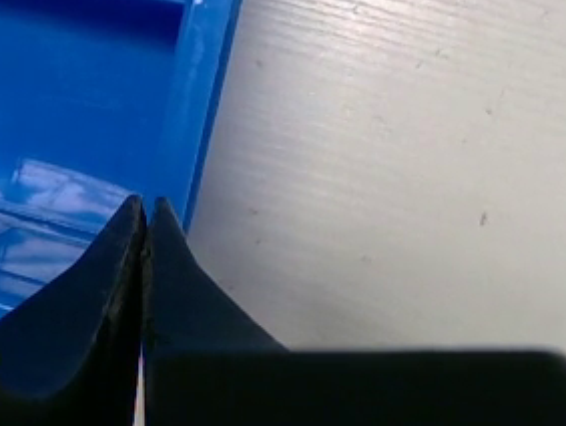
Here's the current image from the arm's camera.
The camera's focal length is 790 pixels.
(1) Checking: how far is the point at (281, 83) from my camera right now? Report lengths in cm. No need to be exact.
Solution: 26 cm.
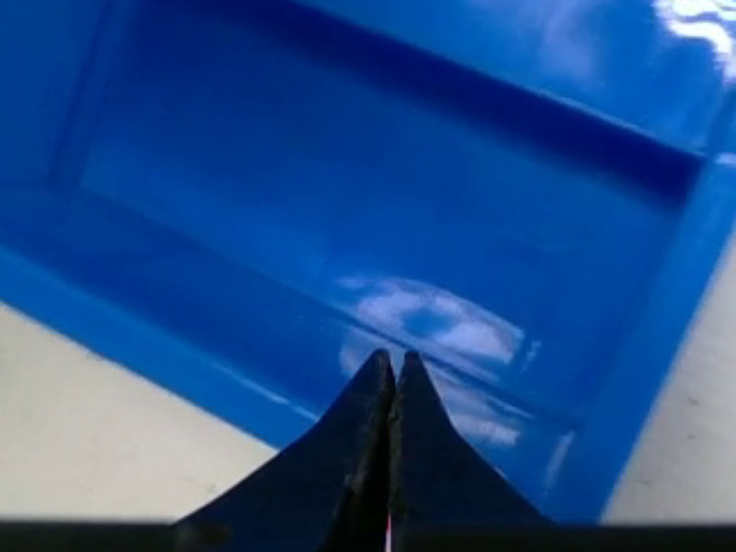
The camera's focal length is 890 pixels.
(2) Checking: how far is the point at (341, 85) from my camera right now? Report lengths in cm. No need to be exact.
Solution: 27 cm.
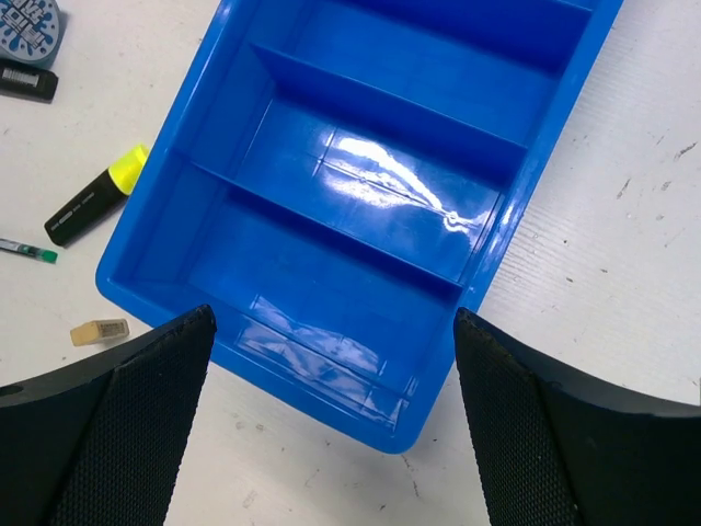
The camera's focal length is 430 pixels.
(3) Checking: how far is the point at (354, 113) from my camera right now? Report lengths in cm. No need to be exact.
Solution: 30 cm.
